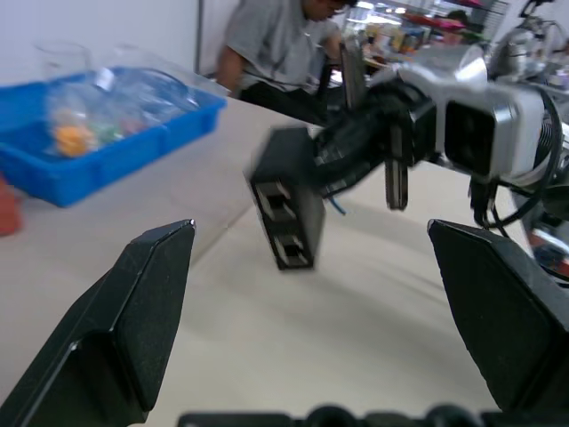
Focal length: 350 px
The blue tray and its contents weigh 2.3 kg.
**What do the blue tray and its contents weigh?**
The blue tray and its contents weigh 2.3 kg.

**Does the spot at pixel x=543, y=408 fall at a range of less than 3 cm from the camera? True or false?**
false

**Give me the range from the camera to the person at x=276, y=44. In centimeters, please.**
122.4

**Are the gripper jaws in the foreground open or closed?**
Open

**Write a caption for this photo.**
A robot arm holds a black, box-like object above a pale table, seen from between another gripper's dark jaws.

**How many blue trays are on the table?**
One

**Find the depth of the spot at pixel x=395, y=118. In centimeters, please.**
20.0

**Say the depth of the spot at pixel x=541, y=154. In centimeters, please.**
22.6

